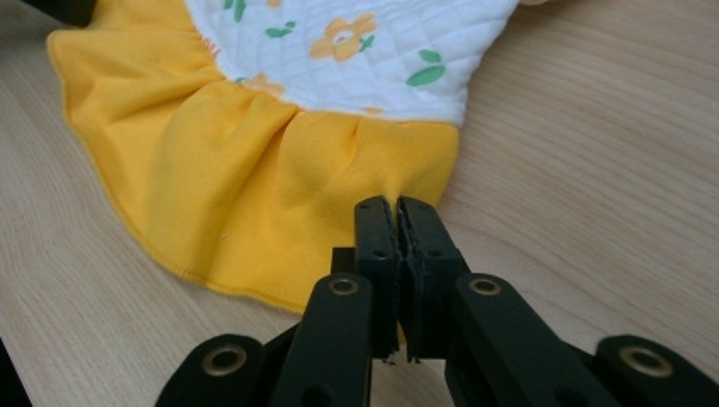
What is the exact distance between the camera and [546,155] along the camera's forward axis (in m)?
0.136

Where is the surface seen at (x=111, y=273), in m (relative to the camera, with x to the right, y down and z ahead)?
(-0.093, 0.027, 0.138)

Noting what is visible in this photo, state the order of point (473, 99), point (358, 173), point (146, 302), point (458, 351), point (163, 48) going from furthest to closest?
point (163, 48) > point (473, 99) > point (146, 302) > point (358, 173) > point (458, 351)

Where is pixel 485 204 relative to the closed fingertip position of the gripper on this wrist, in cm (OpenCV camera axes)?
(3.6, -0.6, 1.8)

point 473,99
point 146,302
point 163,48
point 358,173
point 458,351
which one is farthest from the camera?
point 163,48

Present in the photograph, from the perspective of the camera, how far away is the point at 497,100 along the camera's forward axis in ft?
0.493

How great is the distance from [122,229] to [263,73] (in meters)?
0.087

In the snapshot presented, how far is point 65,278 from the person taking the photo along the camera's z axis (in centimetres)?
14.0

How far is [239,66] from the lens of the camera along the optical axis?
16.9cm

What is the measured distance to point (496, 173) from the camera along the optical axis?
13.5 centimetres

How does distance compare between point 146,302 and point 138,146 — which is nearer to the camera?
point 146,302

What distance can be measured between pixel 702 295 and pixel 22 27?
0.354m

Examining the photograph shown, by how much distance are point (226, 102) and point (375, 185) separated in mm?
85

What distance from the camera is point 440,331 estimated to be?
74mm

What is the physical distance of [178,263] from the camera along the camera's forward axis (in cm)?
11.2

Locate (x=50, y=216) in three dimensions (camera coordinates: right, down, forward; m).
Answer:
(-0.131, 0.006, 0.155)

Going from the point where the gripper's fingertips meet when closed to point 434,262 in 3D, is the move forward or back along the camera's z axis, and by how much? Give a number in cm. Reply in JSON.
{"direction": "back", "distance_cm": 3.9}

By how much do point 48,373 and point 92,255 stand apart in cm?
4.2

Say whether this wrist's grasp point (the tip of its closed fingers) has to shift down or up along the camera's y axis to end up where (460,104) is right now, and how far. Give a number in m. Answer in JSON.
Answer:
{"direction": "up", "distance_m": 0.041}

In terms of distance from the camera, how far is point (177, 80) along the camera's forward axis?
0.547 ft

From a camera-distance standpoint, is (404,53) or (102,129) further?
(102,129)

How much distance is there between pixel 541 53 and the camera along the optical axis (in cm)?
15.9

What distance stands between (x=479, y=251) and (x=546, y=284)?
0.022m

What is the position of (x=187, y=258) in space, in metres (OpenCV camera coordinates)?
(-0.052, 0.017, 0.112)

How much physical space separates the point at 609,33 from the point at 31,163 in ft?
0.878

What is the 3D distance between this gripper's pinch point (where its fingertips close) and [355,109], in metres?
0.046
